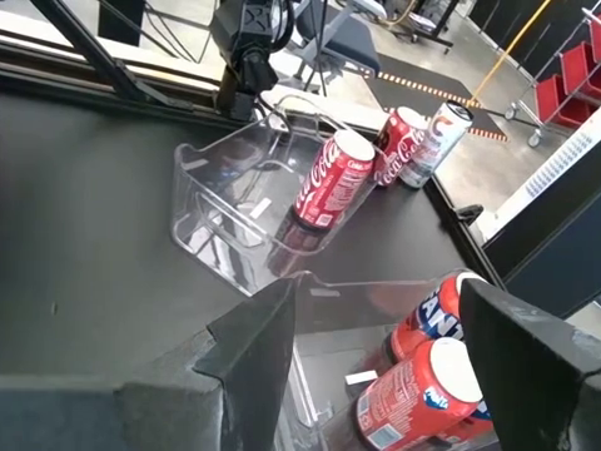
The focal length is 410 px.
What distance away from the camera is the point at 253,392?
0.234ft

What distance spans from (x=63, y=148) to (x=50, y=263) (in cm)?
15.9

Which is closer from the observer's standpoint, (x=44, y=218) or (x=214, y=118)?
(x=44, y=218)

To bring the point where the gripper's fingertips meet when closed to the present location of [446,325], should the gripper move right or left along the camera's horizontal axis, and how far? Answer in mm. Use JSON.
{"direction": "right", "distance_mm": 123}

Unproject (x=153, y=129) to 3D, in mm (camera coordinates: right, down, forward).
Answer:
(-195, -128, 564)

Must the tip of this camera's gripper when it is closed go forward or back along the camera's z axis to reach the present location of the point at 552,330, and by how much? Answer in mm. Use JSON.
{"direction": "back", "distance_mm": 37}

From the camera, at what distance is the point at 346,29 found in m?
2.085

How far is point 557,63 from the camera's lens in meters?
3.725

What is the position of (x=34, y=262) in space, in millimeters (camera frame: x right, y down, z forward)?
(-238, 33, 386)

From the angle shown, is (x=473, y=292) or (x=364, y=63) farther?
(x=364, y=63)

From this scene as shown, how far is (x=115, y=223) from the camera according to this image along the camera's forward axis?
44.5 centimetres

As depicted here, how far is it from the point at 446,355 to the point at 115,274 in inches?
12.29

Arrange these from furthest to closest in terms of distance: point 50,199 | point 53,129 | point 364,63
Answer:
point 364,63, point 53,129, point 50,199

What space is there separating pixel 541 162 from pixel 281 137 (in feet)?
11.964

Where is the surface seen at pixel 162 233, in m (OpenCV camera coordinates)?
(-0.149, 0.009, 0.459)

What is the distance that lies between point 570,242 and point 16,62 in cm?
148.2

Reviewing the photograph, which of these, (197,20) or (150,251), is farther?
(197,20)

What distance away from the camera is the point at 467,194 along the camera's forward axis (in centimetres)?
255.0

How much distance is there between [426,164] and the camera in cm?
67.1

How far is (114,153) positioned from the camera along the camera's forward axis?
1.671 ft

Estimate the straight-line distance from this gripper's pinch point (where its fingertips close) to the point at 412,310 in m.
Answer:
0.395

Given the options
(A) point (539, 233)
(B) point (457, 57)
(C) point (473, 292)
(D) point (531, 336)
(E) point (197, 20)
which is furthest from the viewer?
(B) point (457, 57)

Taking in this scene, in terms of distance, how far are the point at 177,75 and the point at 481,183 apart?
2550 millimetres

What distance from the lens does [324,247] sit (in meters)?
0.543

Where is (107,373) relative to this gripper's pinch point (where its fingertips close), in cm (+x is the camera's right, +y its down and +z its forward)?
(-17.8, 10.3, 23.8)

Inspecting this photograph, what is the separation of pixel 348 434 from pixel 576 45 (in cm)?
445.9

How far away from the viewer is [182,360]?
65 mm
